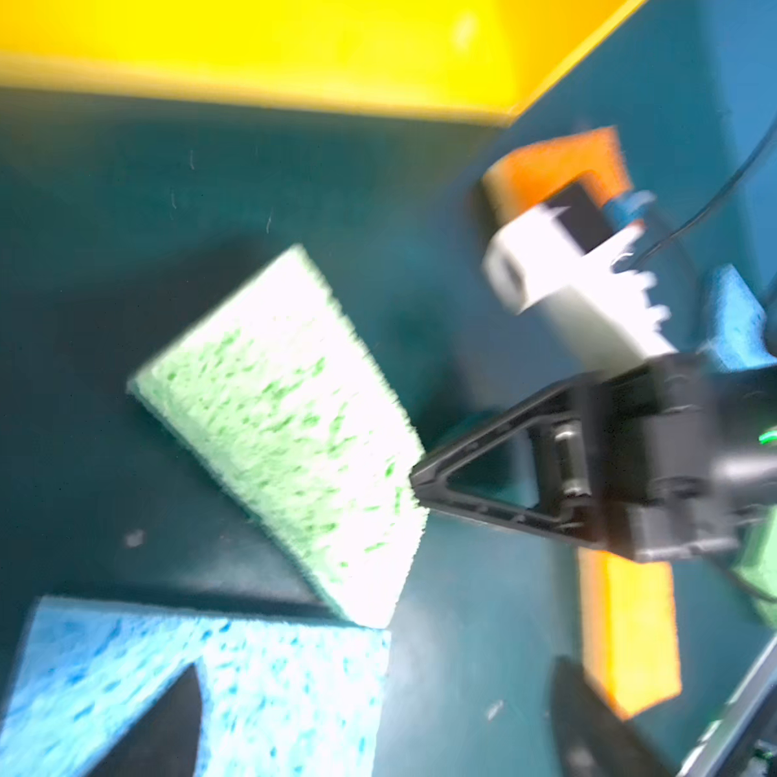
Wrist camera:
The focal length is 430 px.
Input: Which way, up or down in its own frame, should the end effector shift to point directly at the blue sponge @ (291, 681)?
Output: Down.
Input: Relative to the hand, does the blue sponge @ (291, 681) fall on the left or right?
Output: Left.
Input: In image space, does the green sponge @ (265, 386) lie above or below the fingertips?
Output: Above.
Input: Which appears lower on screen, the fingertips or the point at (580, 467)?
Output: The fingertips.
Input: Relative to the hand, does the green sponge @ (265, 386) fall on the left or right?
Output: Left.
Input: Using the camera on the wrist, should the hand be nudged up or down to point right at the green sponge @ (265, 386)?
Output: Up.
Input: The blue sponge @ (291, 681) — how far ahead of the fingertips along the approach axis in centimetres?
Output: Approx. 4.4 centimeters.
